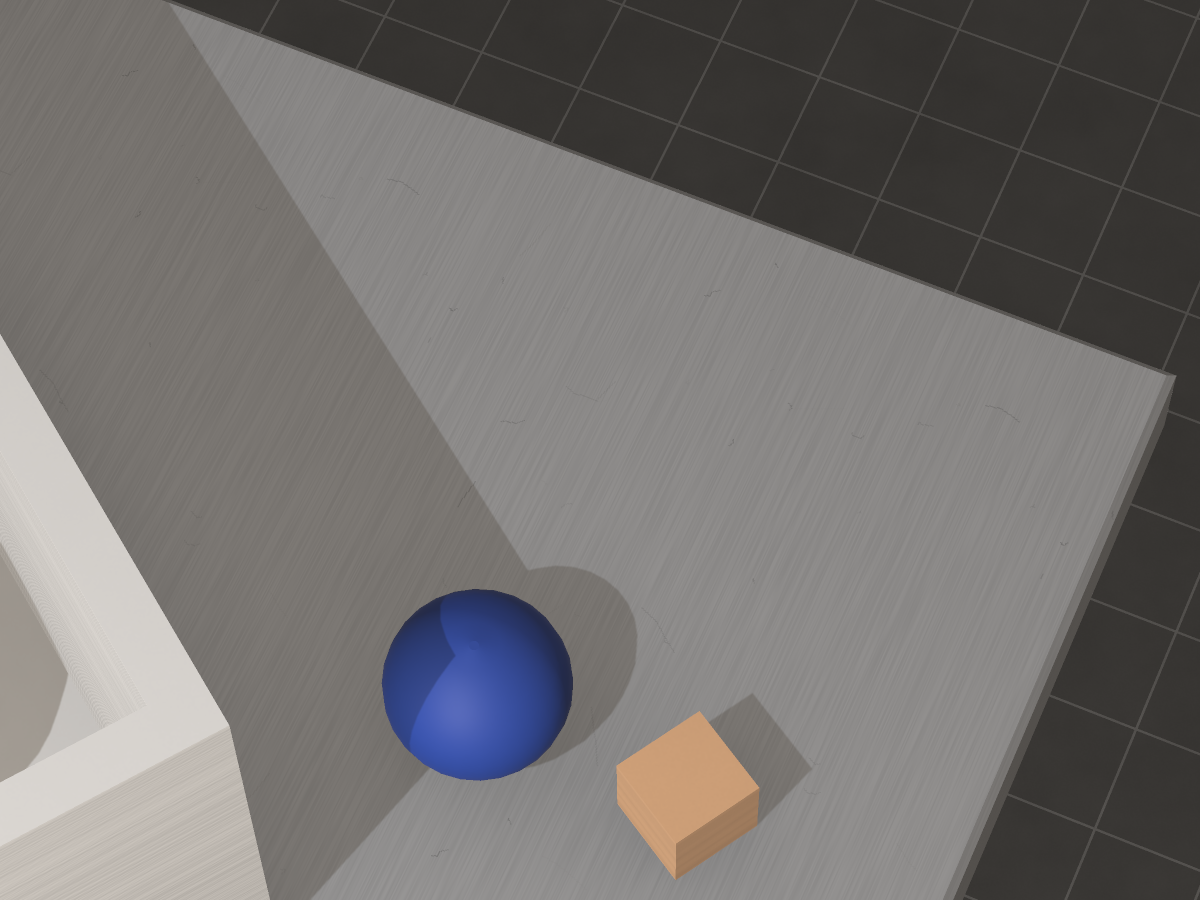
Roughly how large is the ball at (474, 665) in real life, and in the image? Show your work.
True span ≈ 4.2 cm
Opposite edges: (464, 590), (491, 778)
Span in the image = √((491 − 464)² + (778 − 590)²) = 190 px
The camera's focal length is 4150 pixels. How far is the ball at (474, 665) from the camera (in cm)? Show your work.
Distance = focal length × true span / span in the image = 4150 × 4.2 / 190 = 91.7 cm
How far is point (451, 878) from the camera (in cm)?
93.1
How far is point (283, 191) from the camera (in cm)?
101.1
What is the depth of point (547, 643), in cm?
91.8
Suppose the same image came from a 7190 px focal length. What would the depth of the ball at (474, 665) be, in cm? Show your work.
Distance = focal length × true span / span in the image = 7190 × 4.2 / 190 = 158.9 cm
